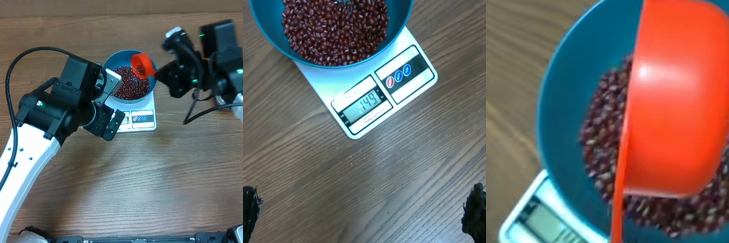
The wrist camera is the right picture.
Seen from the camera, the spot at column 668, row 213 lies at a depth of 28 cm.
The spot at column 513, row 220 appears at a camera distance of 34 cm.
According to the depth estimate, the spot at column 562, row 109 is 29 cm from the camera.
